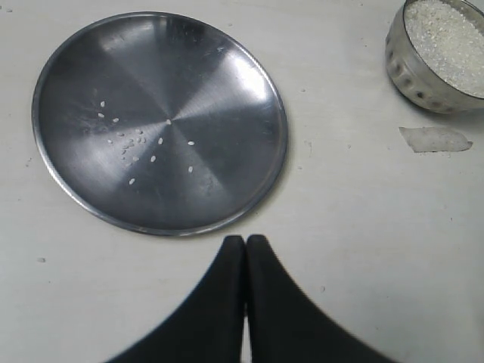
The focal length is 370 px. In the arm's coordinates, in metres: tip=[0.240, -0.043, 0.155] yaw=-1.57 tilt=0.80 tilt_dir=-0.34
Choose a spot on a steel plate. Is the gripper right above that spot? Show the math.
Steel plate: at (160, 122)
Going straight down, the gripper lands at: (167, 292)
Offset right in the image ≈ -0.015 m
Offset up in the image ≈ 0.131 m
Image right, in the arm's axes = (cos(yaw), sin(yaw)) = (cos(-1.57), sin(-1.57)) = (0.001, -1.000)
Image up, in the arm's axes = (-sin(yaw), cos(yaw)) = (1.000, 0.001)
Move = offset right × image right + offset up × image up = -0.015 × (0.001, -1.000) + 0.131 × (1.000, 0.001) = (0.131, 0.015) m
Target = tip + move = (0.240, -0.043) + (0.131, 0.015) = (0.371, -0.028) m
Distance to move = √(0.131² + 0.015²) = 0.132 m
Lined up (within 0.02 m)? 0.132 ≥ 0.02, so no
